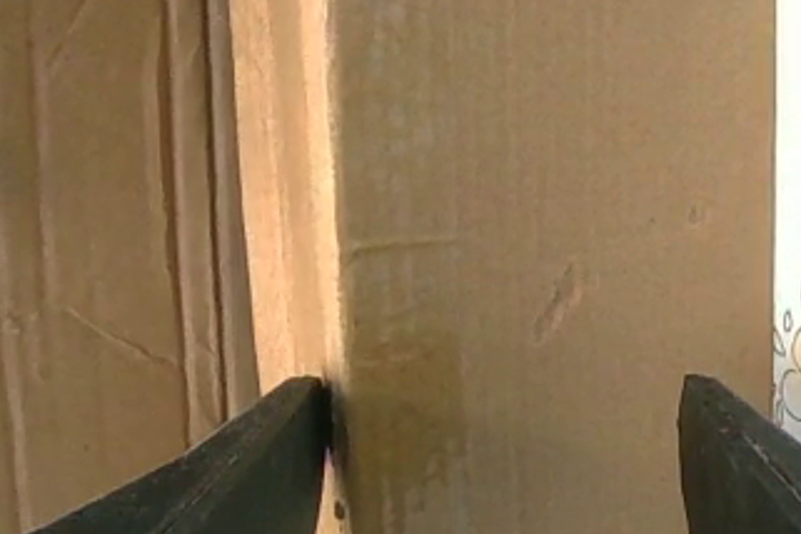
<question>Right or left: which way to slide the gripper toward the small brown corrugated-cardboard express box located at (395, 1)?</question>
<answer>left</answer>
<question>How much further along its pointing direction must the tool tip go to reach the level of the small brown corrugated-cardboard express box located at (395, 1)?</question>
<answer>approx. 3.4 centimeters</answer>
